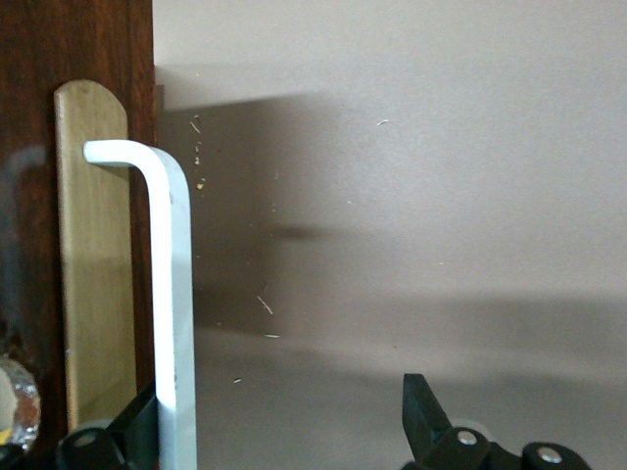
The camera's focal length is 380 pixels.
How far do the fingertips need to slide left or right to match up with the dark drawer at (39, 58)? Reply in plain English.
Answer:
Measured left/right from the fingertips, the dark drawer at (39, 58) sits 8 cm to the left.
